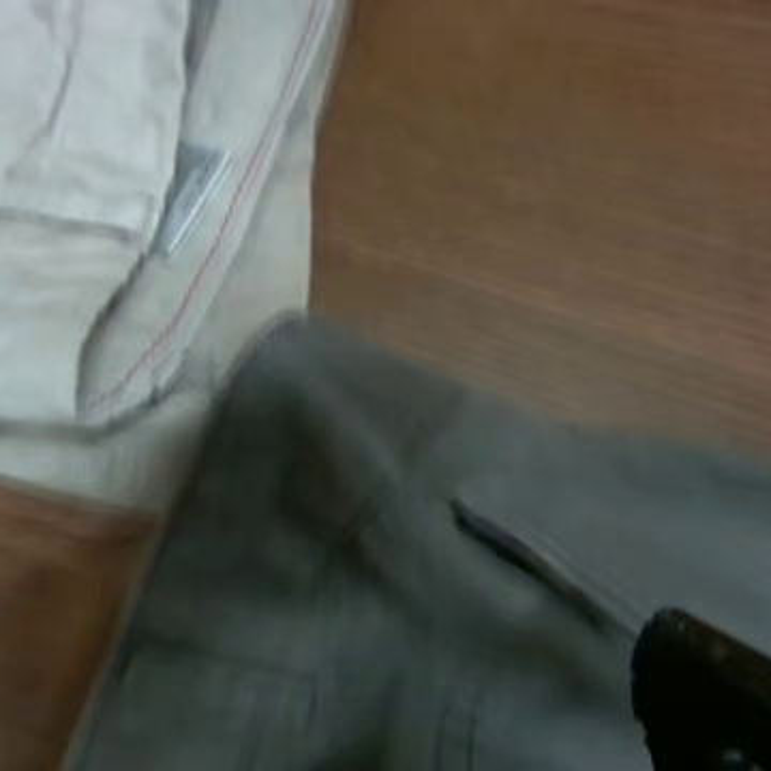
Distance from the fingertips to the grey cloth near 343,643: 0.107 m.
